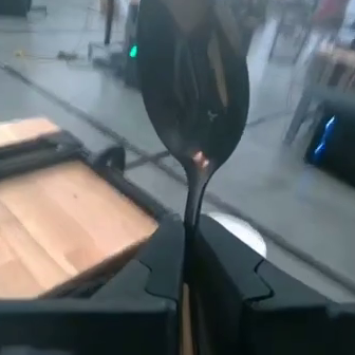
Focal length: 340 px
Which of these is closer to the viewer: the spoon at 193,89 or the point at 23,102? the spoon at 193,89
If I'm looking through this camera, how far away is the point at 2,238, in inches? roughly 16.6 in
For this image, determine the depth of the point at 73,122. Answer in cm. roughly 257.1 cm
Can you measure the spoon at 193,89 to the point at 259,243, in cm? roughly 29.6 cm
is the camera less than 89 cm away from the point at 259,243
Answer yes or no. yes
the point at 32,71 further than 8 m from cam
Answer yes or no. no
